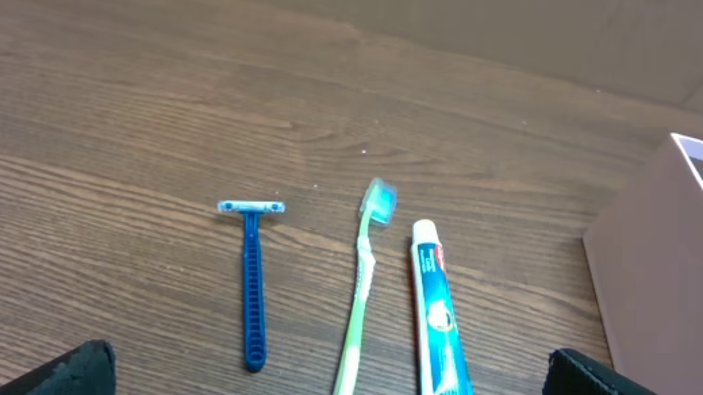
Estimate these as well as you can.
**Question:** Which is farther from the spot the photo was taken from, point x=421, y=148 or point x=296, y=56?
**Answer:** point x=296, y=56

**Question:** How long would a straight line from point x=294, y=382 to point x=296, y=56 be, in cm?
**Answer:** 37 cm

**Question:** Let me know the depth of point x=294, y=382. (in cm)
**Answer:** 23 cm

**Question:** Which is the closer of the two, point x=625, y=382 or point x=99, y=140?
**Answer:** point x=625, y=382

